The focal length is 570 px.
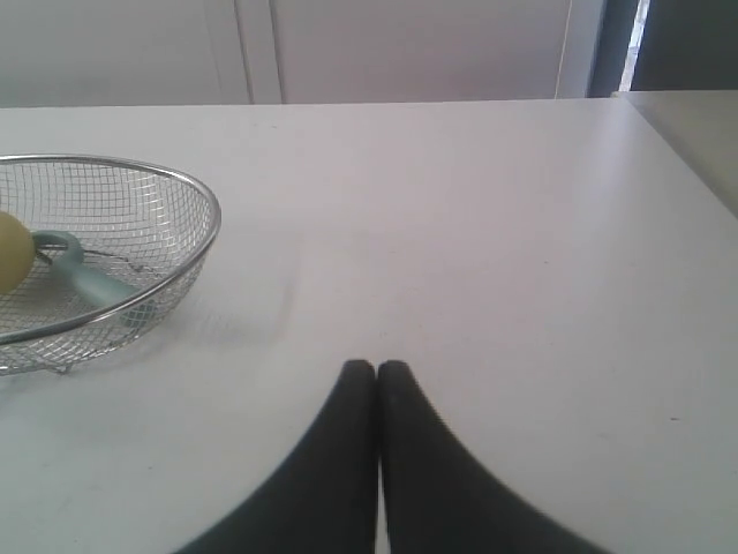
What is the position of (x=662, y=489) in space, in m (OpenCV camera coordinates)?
(0.143, 0.116, 0.280)

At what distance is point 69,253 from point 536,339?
1.160ft

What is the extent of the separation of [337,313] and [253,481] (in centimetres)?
13.2

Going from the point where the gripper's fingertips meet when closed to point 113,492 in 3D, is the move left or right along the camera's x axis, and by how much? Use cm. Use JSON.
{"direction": "left", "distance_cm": 12.9}

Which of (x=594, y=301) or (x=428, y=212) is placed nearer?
(x=594, y=301)

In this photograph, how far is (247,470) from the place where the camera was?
298 millimetres

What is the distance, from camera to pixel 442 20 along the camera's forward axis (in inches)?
36.84

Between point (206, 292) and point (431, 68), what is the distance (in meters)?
0.699

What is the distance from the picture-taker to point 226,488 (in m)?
0.290

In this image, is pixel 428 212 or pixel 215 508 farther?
pixel 428 212

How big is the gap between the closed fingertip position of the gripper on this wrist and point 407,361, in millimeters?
238

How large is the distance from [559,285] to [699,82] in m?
0.662

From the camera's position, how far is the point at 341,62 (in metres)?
0.979

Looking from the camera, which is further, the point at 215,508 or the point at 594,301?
the point at 594,301

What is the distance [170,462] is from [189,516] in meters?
0.036

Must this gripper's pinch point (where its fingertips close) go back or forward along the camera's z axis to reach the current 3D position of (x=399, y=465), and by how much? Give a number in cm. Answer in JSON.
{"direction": "back", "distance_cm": 4.0}

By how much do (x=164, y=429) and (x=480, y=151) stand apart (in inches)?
16.37

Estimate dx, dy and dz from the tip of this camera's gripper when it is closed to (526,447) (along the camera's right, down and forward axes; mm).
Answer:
(82, 69, 181)

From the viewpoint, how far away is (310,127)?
0.665 meters

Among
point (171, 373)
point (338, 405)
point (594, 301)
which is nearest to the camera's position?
point (338, 405)

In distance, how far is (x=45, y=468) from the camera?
0.985 ft

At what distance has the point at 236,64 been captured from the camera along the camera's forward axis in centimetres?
98.8

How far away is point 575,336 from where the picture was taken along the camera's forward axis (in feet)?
1.208

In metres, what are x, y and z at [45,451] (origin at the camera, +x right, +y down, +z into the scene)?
(-0.173, 0.107, 0.308)

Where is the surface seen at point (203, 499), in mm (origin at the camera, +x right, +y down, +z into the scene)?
(-82, 123, 285)

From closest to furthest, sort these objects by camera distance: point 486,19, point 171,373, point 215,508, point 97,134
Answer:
point 215,508
point 171,373
point 97,134
point 486,19

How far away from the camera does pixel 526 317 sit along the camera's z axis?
0.384 meters
